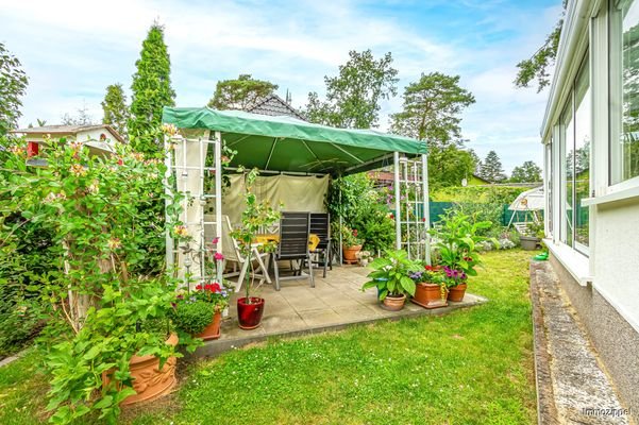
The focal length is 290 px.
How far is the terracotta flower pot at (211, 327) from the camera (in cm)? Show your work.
Endpoints: (221, 312), (201, 339)
True span ≈ 28.0 cm
Span in pixels = √((221 - 201)² + (339 - 312)²) = 34 px
Depth = focal length · true span / span in pixels = 290 · 28.0 / 34 = 238.8 cm
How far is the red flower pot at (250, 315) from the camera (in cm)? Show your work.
Endpoints: (251, 296), (250, 329)
True span ≈ 30.3 cm
Span in pixels = √((251 - 250)² + (329 - 296)²) = 33 px
Depth = focal length · true span / span in pixels = 290 · 30.3 / 33 = 266.3 cm
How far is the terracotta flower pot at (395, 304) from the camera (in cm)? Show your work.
Endpoints: (381, 304), (405, 303)
True span ≈ 26.9 cm
Span in pixels = √((405 - 381)² + (304 - 303)²) = 24 px
Depth = focal length · true span / span in pixels = 290 · 26.9 / 24 = 325.0 cm
